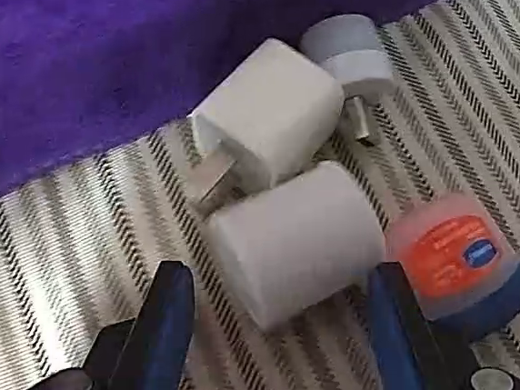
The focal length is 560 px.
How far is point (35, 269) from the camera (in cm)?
13.1
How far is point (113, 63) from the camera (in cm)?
12.4
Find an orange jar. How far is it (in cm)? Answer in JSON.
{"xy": [457, 265], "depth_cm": 12.2}
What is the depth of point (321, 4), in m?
0.15
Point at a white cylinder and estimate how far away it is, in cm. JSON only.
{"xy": [294, 242], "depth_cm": 11.1}
